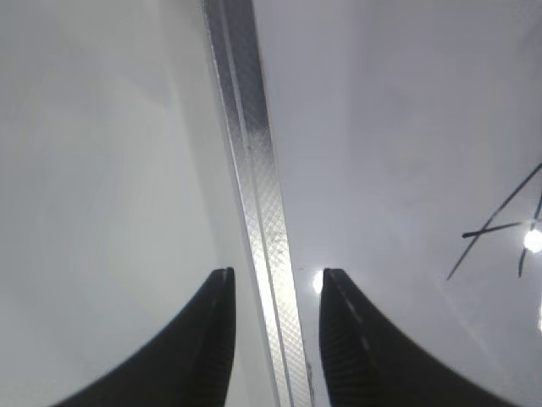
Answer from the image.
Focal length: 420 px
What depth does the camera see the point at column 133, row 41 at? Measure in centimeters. 14.9 centimeters.
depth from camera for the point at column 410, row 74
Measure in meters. 0.162 meters.
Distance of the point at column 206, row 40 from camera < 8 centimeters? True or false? False.
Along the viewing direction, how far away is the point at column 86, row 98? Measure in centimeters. 15.5 centimeters.
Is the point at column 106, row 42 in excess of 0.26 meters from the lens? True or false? False.
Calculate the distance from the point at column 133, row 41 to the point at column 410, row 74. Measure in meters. 0.104 meters.
